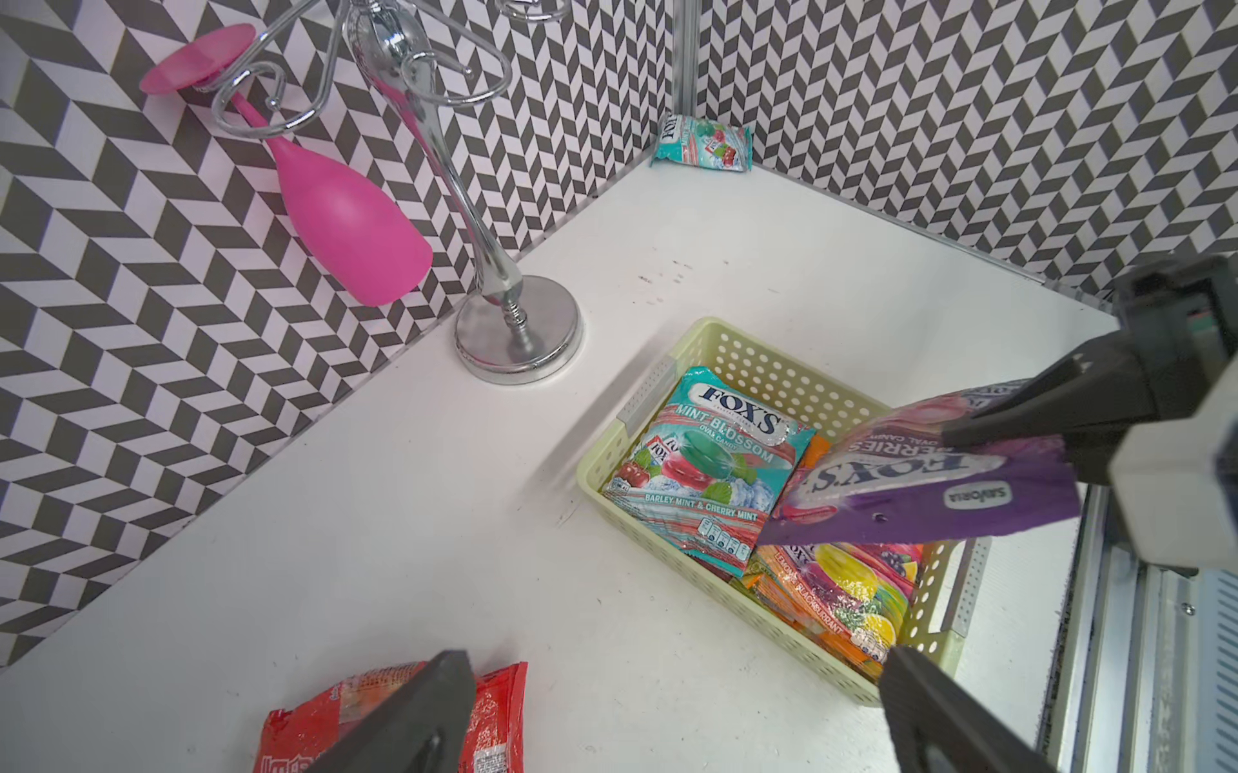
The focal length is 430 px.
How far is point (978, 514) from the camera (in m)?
0.184
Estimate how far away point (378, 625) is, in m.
0.368
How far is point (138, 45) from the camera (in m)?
0.280
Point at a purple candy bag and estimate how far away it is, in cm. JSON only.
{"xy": [904, 498], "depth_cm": 20.3}
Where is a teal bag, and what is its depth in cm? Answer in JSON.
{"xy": [704, 467], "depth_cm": 37.6}
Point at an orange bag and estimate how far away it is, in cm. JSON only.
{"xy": [837, 592], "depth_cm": 32.1}
